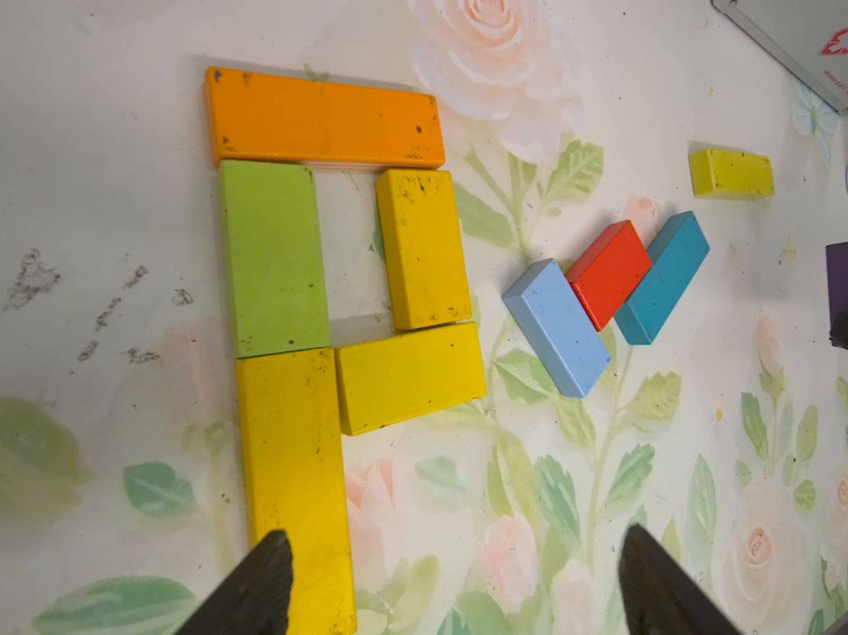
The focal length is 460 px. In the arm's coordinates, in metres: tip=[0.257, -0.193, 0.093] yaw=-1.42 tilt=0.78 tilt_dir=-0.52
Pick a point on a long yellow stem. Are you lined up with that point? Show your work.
Long yellow stem: at (296, 488)
Where the gripper would land if it went straight down: (348, 477)
Error right in the image ~ -0.017 m
Error up in the image ~ -0.001 m
Image right, in the arm's axes = (cos(yaw), sin(yaw)) = (cos(-1.42), sin(-1.42)) = (0.150, -0.989)
Image up, in the arm's axes = (-sin(yaw), cos(yaw)) = (0.989, 0.150)
Move = error right * image right + error up * image up = -0.017 * (0.150, -0.989) + (-0.001) * (0.989, 0.150) = (-0.004, 0.017) m
New position = tip + move = (0.257, -0.193) + (-0.004, 0.017) = (0.253, -0.176) m
Length of the move = sqrt((-0.004)**2 + 0.017**2) = 0.017 m
Lined up (within 0.02 m)? 0.017 < 0.02, so yes
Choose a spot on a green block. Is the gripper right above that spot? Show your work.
Green block: at (271, 258)
Where the gripper would land if it went straight down: (348, 477)
Error right in the image ~ -0.027 m
Error up in the image ~ 0.069 m
Image right, in the arm's axes = (cos(yaw), sin(yaw)) = (cos(-1.42), sin(-1.42)) = (0.150, -0.989)
Image up, in the arm's axes = (-sin(yaw), cos(yaw)) = (0.989, 0.150)
Move = error right * image right + error up * image up = -0.027 * (0.150, -0.989) + 0.069 * (0.989, 0.150) = (0.064, 0.037) m
New position = tip + move = (0.257, -0.193) + (0.064, 0.037) = (0.321, -0.156) m
Length of the move = sqrt(0.064**2 + 0.037**2) = 0.074 m
Lined up (within 0.02 m)? 0.074 >= 0.02, so no
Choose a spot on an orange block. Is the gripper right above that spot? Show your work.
Orange block: at (323, 118)
Where the gripper would land if it went straight down: (348, 477)
Error right in the image ~ -0.011 m
Error up in the image ~ 0.119 m
Image right, in the arm's axes = (cos(yaw), sin(yaw)) = (cos(-1.42), sin(-1.42)) = (0.150, -0.989)
Image up, in the arm's axes = (-sin(yaw), cos(yaw)) = (0.989, 0.150)
Move = error right * image right + error up * image up = -0.011 * (0.150, -0.989) + 0.119 * (0.989, 0.150) = (0.116, 0.029) m
New position = tip + move = (0.257, -0.193) + (0.116, 0.029) = (0.373, -0.164) m
Length of the move = sqrt(0.116**2 + 0.029**2) = 0.120 m
Lined up (within 0.02 m)? 0.120 >= 0.02, so no
